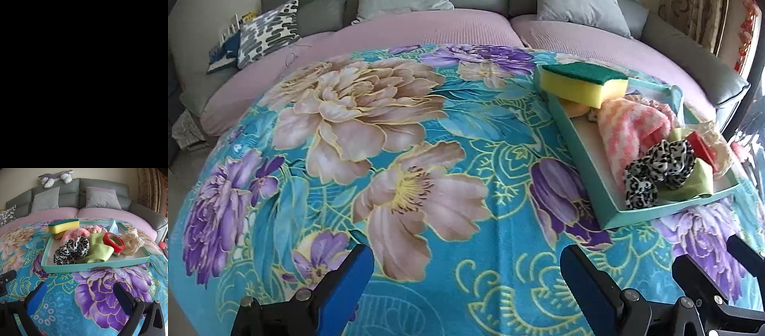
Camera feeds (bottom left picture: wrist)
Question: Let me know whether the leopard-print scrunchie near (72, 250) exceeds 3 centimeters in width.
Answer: yes

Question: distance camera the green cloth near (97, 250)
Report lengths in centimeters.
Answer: From the lens, the green cloth near (97, 250) is about 15.0 centimeters away.

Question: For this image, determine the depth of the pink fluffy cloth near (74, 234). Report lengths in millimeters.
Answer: The pink fluffy cloth near (74, 234) appears at a camera distance of 198 millimeters.

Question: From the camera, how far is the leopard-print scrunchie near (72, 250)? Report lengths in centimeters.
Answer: The camera sees the leopard-print scrunchie near (72, 250) at a depth of 15.7 centimeters.

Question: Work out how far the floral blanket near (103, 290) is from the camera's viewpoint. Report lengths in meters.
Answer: The floral blanket near (103, 290) is at a depth of 0.143 meters.

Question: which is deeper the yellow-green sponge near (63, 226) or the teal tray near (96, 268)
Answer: Between the yellow-green sponge near (63, 226) and the teal tray near (96, 268), the greater distance from the camera belongs to the yellow-green sponge.

